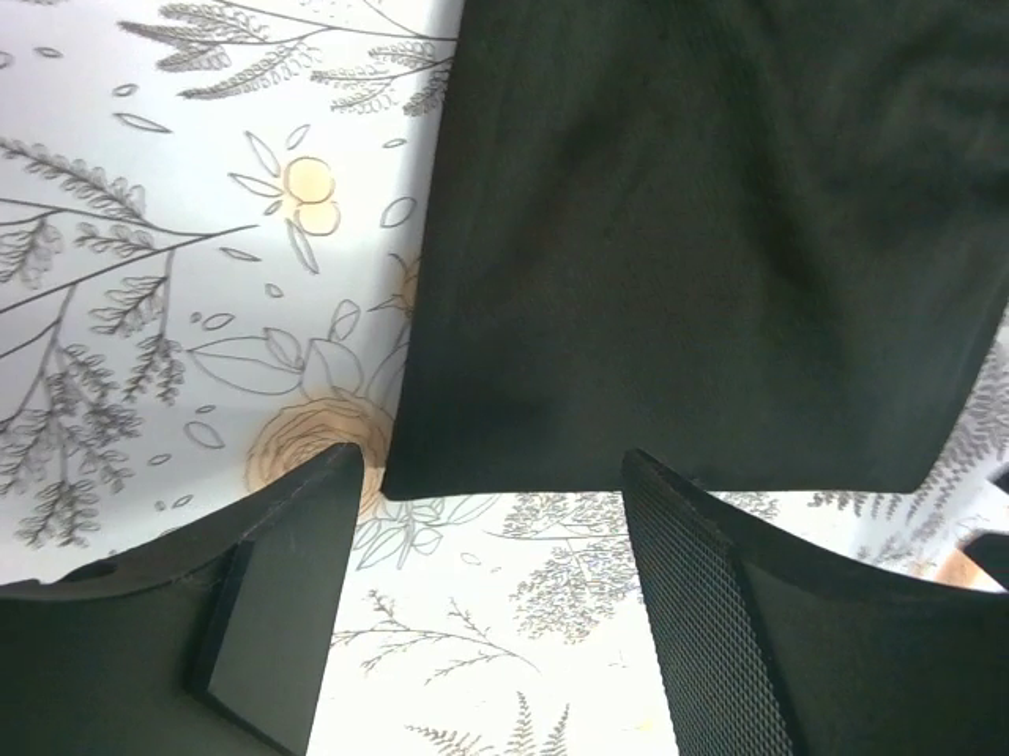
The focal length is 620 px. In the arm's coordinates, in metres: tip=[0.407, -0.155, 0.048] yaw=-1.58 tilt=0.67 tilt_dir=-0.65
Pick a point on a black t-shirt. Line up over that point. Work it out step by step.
Black t-shirt: at (692, 238)
Where the gripper would land: (448, 420)
Error right in the image ~ 0.078 m
Error up in the image ~ 0.046 m
Image right, in the arm's axes = (cos(yaw), sin(yaw)) = (cos(-1.58), sin(-1.58)) = (-0.009, -1.000)
Image up, in the arm's axes = (-sin(yaw), cos(yaw)) = (1.000, -0.009)
Move = error right * image right + error up * image up = 0.078 * (-0.009, -1.000) + 0.046 * (1.000, -0.009) = (0.045, -0.078) m
Goal = tip + move = (0.407, -0.155) + (0.045, -0.078) = (0.452, -0.233) m
Length of the move = sqrt(0.045**2 + (-0.078)**2) = 0.090 m
Lined up before moving (within 0.02 m)? 0.090 >= 0.02, so no
